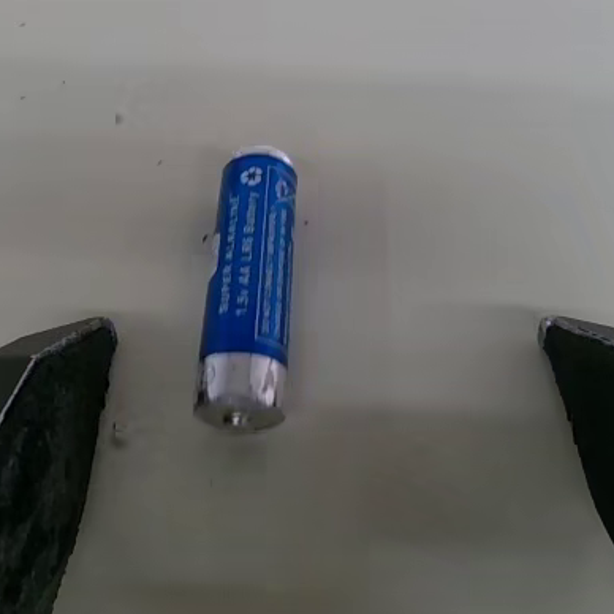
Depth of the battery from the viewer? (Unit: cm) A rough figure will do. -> Somewhere near 9 centimeters.
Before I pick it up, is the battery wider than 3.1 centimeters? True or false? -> False.
